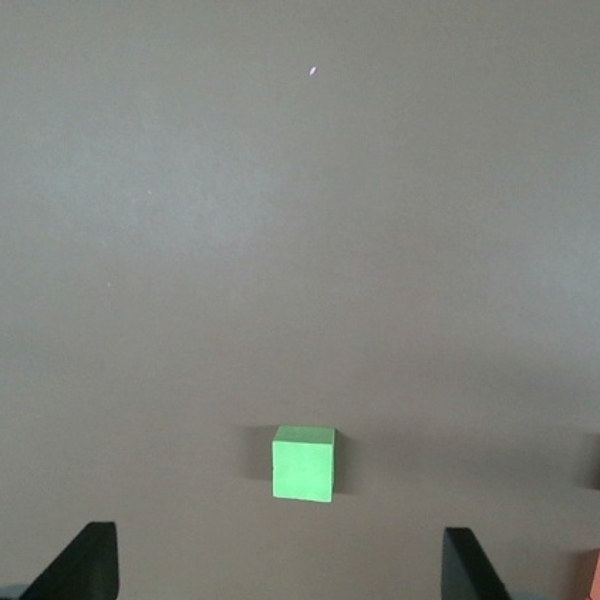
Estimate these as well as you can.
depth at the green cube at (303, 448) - 544 mm
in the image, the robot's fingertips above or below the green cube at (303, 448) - below
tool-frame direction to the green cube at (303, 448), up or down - down
